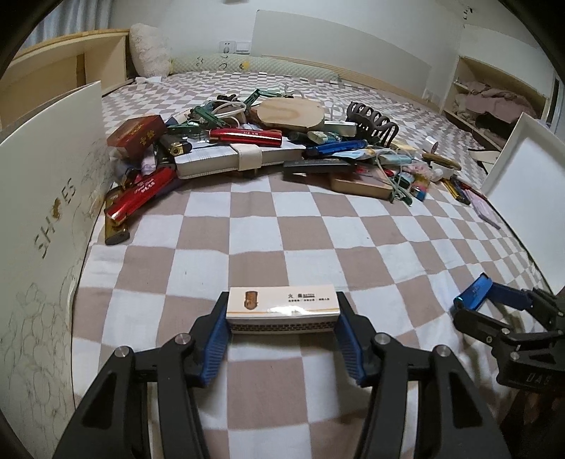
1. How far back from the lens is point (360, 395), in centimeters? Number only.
8.9
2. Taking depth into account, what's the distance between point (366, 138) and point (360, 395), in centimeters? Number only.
31.5
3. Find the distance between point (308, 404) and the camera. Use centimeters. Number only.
8.5
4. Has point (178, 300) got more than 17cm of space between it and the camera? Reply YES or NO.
NO.
